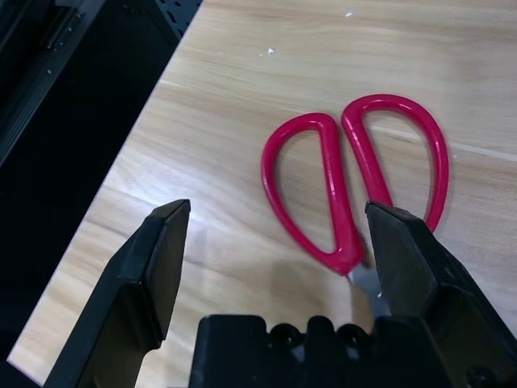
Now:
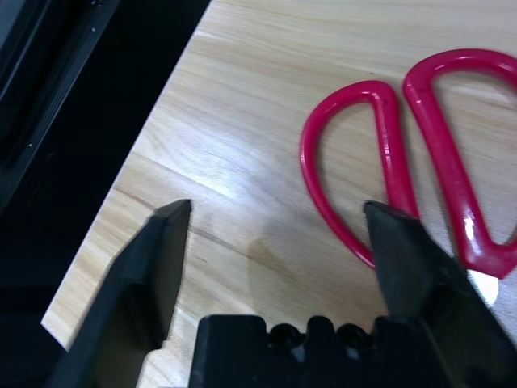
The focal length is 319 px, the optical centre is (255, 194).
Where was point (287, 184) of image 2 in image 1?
[248, 207]
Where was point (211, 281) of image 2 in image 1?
[184, 296]
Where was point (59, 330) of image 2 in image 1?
[28, 363]
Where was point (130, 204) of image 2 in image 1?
[103, 234]
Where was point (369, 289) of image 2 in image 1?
[319, 288]
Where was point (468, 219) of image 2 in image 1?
hidden
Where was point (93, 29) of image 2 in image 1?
[49, 71]
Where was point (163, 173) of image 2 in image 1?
[135, 203]
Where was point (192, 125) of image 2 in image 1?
[160, 160]
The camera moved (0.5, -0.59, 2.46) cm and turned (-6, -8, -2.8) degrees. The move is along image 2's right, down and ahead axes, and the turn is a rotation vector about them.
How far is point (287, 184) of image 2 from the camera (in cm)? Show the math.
Match in image 1: (248, 207)
Lens distortion: small
Corrected for the turn = (248, 207) rotated by (6, 8, 2.8) degrees = (293, 174)
Shift in y = 174 - 184 = -10 px
Pixels from centre = 174 - 194 = -20 px
Depth = (focal length * move down - pixels from centre * move ahead) / shift = (319 * (-0.59) - (-20) * 2.46) / (-10) = (-188.21 - (-49.2)) / (-10) = -139.01 / (-10) = 13.9 cm
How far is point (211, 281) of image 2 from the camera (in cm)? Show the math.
Match in image 1: (184, 296)
Lens distortion: small
Corrected for the turn = (184, 296) rotated by (6, 8, 2.8) degrees = (227, 256)
Shift in y = 256 - 281 = -25 px
Pixels from centre = 256 - 194 = 62 px
Depth = (focal length * move down - pixels from centre * move ahead) / shift = (319 * (-0.59) - 62 * 2.46) / (-25) = (-188.21 - 152.52) / (-25) = -340.73 / (-25) = 13.6 cm
